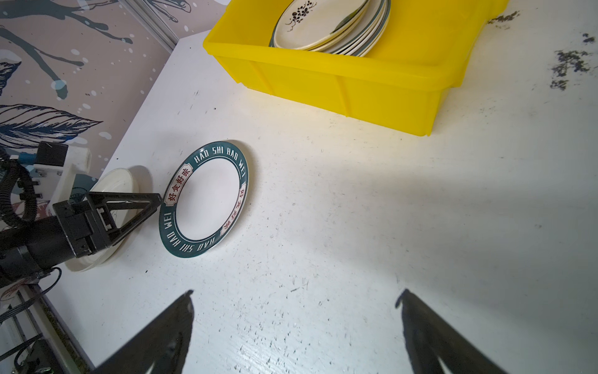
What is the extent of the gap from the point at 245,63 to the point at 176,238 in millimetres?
277

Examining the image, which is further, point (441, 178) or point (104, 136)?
point (104, 136)

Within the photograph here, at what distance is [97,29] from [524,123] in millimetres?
884

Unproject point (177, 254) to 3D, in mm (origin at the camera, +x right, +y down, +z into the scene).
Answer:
(-182, 99, 314)

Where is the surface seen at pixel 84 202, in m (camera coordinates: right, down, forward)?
(-0.267, 0.022, 0.262)

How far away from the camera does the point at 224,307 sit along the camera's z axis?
26.5 cm

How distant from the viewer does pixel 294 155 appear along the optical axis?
30.7cm

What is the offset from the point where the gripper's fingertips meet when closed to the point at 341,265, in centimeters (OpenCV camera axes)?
(4.8, 3.2, 13.3)

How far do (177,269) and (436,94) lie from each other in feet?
1.252

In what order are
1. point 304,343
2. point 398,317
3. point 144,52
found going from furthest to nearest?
point 144,52
point 304,343
point 398,317

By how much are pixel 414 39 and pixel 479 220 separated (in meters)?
0.240

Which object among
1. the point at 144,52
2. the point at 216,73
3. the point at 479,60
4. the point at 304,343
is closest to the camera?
the point at 304,343

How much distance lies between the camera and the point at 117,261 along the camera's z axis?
1.267ft

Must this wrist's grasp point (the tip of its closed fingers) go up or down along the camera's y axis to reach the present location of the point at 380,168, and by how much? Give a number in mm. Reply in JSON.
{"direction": "up", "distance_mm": 67}

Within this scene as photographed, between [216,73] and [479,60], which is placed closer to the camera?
[479,60]

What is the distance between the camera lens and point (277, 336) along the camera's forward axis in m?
0.227

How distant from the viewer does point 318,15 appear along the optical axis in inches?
13.15

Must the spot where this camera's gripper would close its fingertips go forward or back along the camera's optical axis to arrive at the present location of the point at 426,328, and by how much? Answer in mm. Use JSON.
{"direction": "back", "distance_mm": 19}

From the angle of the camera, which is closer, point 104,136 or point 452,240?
point 452,240

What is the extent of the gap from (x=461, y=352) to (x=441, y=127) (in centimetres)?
23.5

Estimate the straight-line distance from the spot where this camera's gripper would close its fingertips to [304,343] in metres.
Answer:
0.158

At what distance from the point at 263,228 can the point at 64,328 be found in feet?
1.434

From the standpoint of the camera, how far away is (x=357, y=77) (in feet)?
0.651

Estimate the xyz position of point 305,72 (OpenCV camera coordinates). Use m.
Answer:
(0.008, -0.124, 0.250)

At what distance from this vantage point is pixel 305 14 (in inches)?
13.76

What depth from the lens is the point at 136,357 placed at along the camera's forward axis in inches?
2.42

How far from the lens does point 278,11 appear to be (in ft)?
1.343
